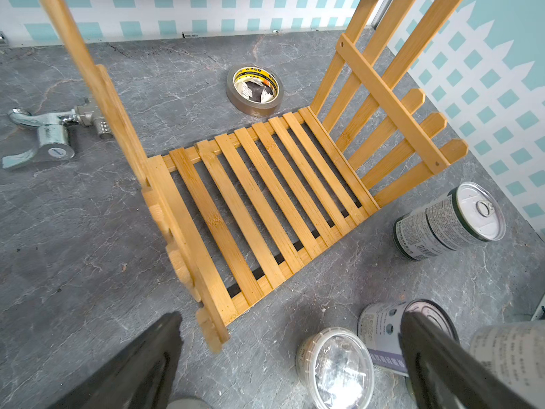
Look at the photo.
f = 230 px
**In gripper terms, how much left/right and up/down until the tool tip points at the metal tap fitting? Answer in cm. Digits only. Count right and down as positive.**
-26.9, -3.2

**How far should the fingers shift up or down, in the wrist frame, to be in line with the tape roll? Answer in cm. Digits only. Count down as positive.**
-6.5

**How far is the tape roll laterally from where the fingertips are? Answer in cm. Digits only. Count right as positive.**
-5.8

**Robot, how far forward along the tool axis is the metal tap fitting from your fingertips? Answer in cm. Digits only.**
19.4

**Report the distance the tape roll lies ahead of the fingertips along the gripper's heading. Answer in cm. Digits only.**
38.6

